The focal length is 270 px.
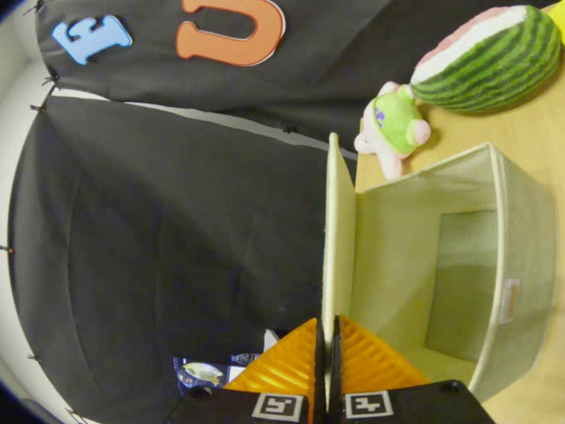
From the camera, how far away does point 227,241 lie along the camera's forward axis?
1.020 meters

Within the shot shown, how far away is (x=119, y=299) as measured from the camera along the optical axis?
86.3cm

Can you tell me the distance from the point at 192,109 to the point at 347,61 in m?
0.651

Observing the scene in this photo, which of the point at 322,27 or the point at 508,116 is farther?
the point at 322,27

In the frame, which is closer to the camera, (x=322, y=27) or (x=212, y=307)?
(x=322, y=27)

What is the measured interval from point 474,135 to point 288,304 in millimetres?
985

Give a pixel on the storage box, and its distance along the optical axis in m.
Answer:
(526, 239), 0.150 m

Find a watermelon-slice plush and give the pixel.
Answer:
(493,60)

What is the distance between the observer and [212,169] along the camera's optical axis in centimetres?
97.6

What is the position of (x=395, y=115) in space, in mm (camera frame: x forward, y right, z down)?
(426, 199, -203)

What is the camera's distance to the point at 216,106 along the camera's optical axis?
0.902 m

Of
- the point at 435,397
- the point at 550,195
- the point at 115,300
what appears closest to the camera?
the point at 435,397

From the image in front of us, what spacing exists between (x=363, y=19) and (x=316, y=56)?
190 millimetres

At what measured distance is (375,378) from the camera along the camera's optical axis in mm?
75

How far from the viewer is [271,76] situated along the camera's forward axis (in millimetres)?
702

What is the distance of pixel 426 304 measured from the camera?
353mm

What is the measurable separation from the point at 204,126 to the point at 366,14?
0.741 m

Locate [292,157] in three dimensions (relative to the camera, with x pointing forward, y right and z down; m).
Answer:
(1.011, 0.035, -0.241)

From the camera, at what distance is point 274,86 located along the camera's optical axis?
2.448ft
